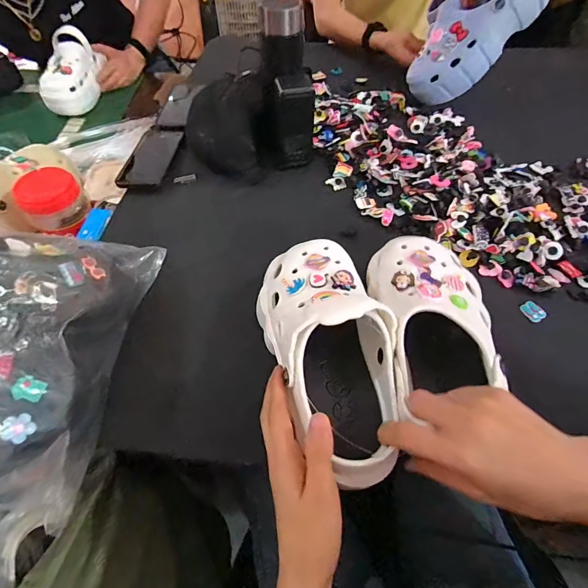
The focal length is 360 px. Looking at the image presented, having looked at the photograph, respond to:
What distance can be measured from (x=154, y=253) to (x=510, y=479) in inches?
16.95

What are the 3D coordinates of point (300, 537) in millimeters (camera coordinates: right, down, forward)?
(4, 167, 246)

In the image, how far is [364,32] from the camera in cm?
77.4

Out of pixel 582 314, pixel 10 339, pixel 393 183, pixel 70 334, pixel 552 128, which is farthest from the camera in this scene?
pixel 552 128

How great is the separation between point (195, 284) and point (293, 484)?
1.139ft

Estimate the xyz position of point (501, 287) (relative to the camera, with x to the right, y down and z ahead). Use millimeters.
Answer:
(273, -8, 473)

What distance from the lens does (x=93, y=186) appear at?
2.102ft

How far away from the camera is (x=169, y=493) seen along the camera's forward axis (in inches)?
17.54

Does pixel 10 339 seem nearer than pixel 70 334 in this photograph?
Yes

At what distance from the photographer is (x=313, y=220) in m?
0.548

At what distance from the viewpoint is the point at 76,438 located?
0.327 metres

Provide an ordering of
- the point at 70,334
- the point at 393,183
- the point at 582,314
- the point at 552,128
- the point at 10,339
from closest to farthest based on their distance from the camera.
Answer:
1. the point at 10,339
2. the point at 70,334
3. the point at 582,314
4. the point at 393,183
5. the point at 552,128

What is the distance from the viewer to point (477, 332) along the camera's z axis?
32.5 centimetres

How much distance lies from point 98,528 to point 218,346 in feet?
0.814

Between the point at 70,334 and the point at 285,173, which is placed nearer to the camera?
the point at 70,334

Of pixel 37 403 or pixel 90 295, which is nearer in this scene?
pixel 37 403

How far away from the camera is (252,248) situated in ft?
1.800

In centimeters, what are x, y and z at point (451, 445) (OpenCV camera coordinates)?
(10.9, 10.5, 25.0)

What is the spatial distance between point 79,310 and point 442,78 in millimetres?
708

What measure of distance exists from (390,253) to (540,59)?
33.56 inches

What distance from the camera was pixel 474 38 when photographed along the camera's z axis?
61.8 cm

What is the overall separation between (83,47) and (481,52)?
883 mm

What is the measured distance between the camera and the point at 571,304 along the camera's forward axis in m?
0.457
